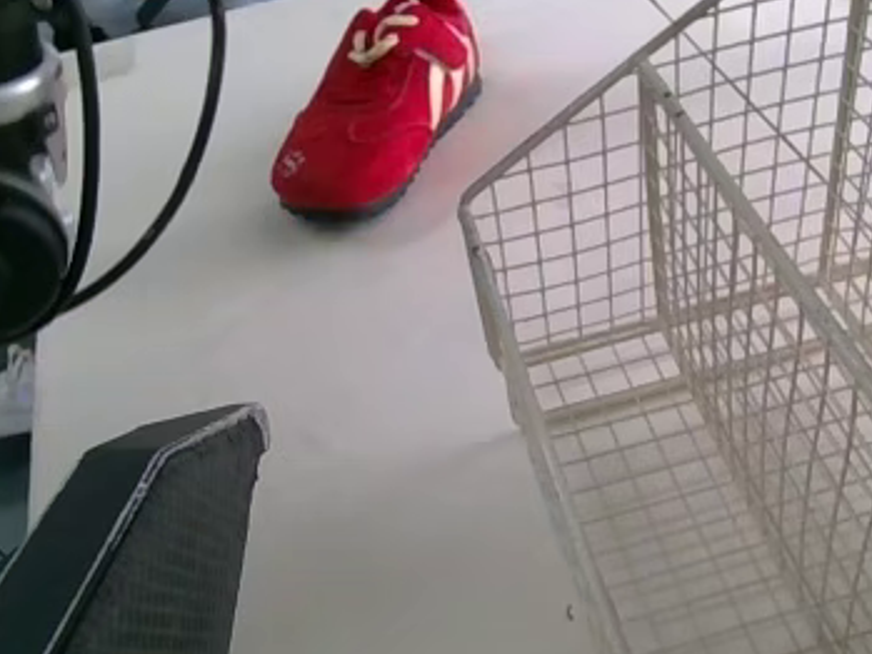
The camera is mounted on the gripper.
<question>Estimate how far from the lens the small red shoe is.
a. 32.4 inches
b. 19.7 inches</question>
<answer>b.</answer>
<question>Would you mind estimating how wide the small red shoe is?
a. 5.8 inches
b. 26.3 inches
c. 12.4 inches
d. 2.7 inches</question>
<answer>d.</answer>
